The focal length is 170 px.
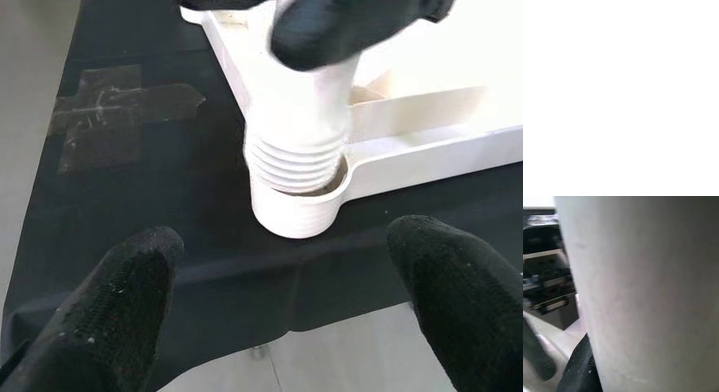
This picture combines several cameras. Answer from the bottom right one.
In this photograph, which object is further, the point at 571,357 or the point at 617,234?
the point at 571,357

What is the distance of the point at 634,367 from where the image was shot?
6.1 centimetres

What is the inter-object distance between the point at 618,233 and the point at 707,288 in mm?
30

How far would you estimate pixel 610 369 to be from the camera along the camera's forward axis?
0.065 metres

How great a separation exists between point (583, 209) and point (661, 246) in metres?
0.024

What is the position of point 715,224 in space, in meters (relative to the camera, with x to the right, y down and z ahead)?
(0.025, -0.018, 0.041)

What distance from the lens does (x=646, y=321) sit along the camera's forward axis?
5.2 centimetres

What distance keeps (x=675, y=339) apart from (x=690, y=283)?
0.064 ft

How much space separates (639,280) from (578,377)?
0.044 m

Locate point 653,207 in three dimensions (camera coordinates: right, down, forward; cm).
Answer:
(0.8, -2.2, 4.2)

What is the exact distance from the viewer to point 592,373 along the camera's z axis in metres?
0.065

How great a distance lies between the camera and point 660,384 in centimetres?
6.2

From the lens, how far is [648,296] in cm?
4.9

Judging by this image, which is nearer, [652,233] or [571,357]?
[652,233]

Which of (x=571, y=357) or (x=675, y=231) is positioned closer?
(x=675, y=231)

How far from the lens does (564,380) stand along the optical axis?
0.207ft

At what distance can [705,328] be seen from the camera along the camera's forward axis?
0.167ft

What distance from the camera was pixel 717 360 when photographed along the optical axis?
0.058 m

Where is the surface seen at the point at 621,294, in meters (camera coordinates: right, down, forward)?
(0.000, 0.000, 0.051)

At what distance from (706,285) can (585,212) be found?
0.040 metres
